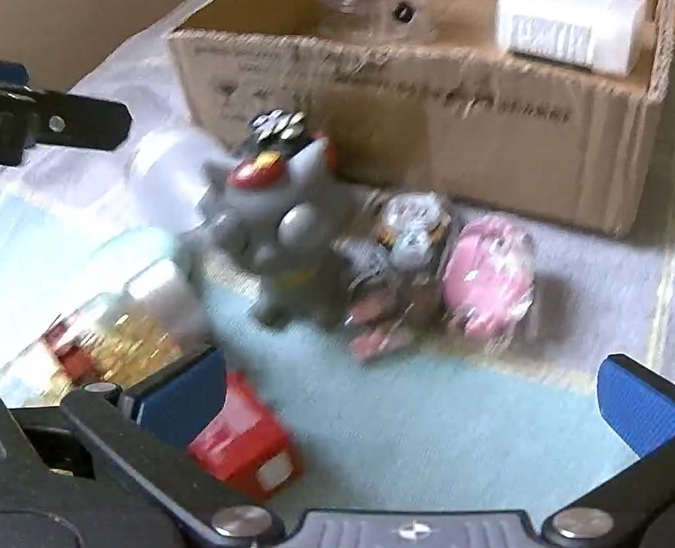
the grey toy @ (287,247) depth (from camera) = 209 mm.
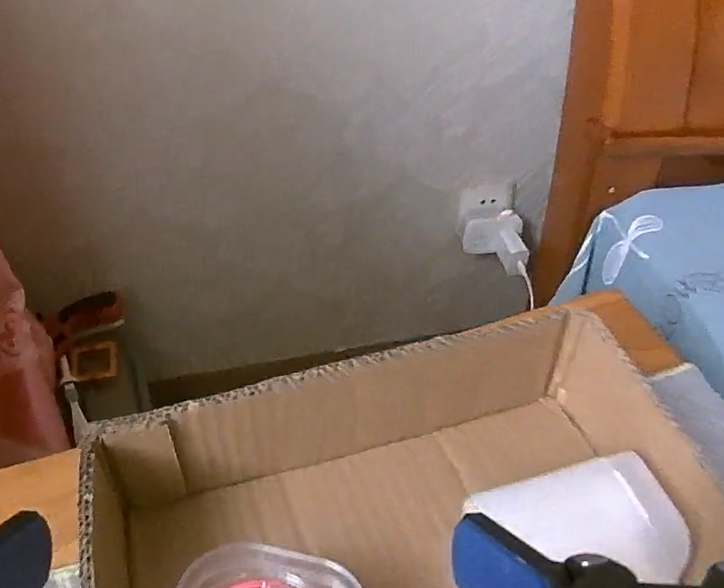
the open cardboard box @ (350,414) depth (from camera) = 313 mm.
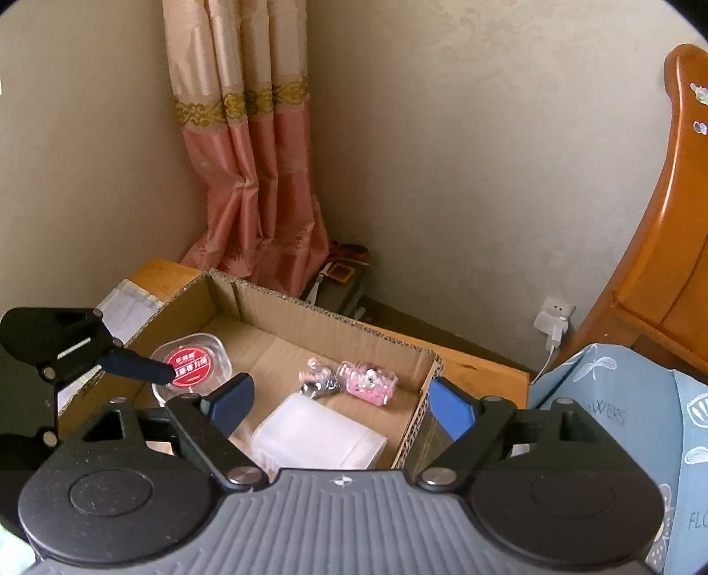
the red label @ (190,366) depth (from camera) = 258 mm.
